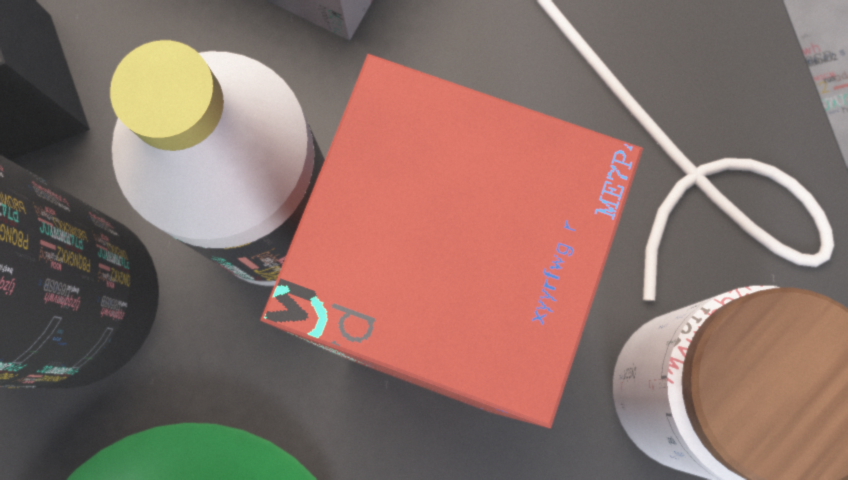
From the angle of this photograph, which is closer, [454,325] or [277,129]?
[454,325]

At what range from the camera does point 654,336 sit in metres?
0.339

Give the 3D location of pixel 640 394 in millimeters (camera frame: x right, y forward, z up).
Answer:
(89, 337, -63)

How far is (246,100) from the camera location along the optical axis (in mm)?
269

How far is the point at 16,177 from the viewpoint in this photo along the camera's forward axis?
0.282 meters

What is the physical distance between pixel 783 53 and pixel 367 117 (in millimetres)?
306

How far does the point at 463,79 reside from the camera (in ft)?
1.390

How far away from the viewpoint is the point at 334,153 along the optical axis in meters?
0.201

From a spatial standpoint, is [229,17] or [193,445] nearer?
[193,445]

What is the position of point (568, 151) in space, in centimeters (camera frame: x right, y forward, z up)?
(3.5, 20.1, 2.2)

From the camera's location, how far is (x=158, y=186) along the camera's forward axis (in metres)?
0.270

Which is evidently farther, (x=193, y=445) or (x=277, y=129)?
(x=193, y=445)

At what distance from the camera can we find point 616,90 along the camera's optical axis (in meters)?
0.417

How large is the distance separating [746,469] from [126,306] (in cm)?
25.9

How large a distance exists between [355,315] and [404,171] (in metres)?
0.037

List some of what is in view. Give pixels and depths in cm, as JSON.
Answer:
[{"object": "jar", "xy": [741, 386], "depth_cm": 27.8}, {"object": "box", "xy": [454, 241], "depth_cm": 19.7}]

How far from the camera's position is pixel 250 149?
0.269 m

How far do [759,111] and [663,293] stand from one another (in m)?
0.108
